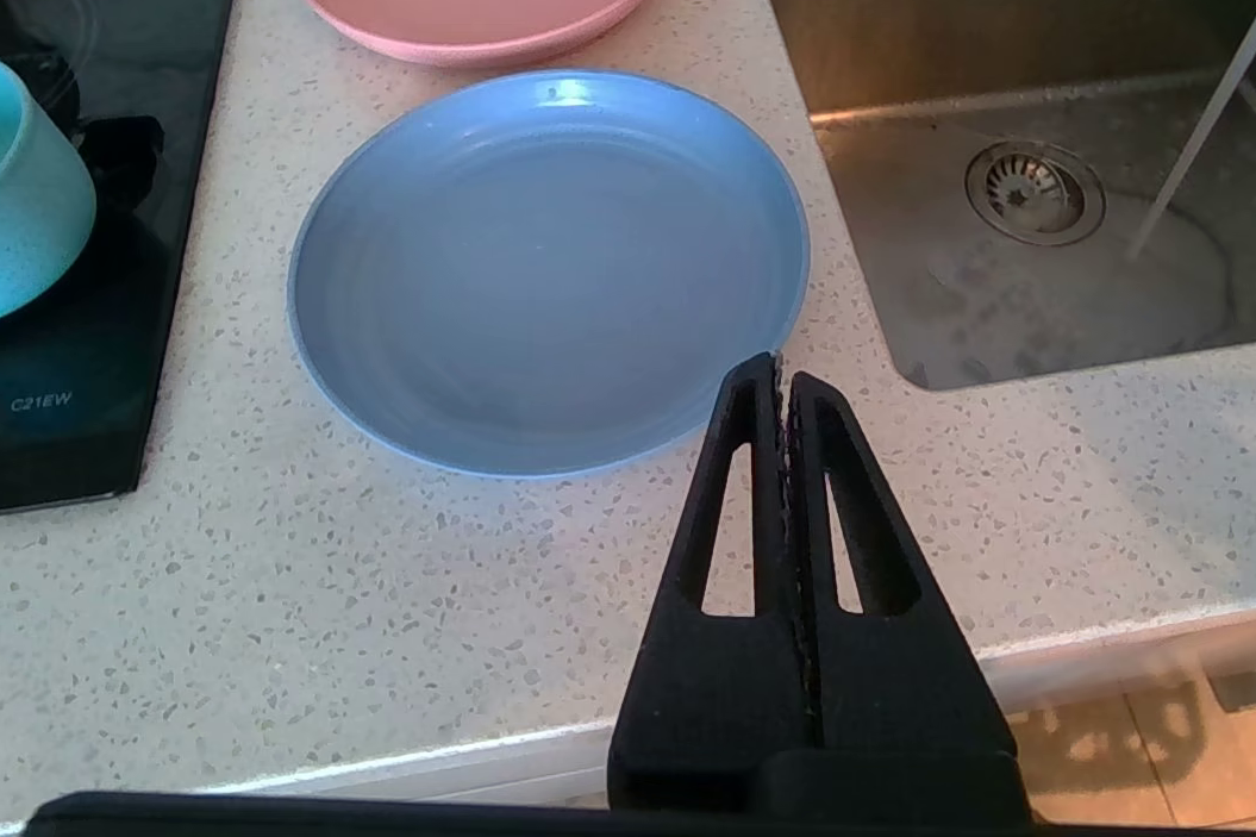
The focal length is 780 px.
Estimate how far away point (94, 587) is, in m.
0.26
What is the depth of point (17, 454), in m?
0.27
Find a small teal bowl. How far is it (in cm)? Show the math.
Location: (13, 177)
Endpoints: (16, 75), (16, 308)
Span in pixels = 308 − 75 = 233 px
Actual span ≈ 8.4 cm
Depth = focal length × actual span / span in pixels = 780 × 8.4 / 233 = 28.1 cm
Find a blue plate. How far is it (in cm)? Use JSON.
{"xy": [552, 251], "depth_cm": 32.1}
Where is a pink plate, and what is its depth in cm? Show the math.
Location: (442, 23)
Endpoints: (331, 23), (616, 23)
Span in pixels = 616 − 331 = 285 px
Actual span ≈ 13.0 cm
Depth = focal length × actual span / span in pixels = 780 × 13.0 / 285 = 35.6 cm
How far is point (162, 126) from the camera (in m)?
0.35
